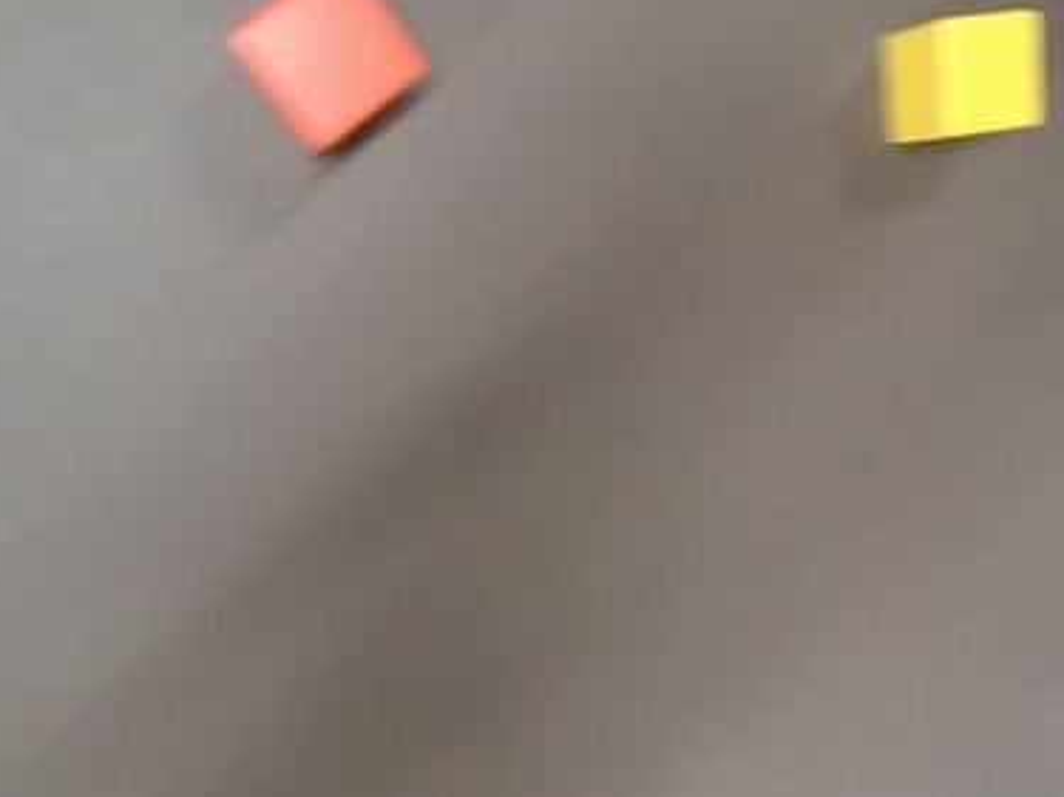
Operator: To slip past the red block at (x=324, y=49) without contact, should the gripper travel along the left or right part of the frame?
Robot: right
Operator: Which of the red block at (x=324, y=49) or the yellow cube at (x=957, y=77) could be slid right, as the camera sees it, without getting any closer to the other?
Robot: the yellow cube
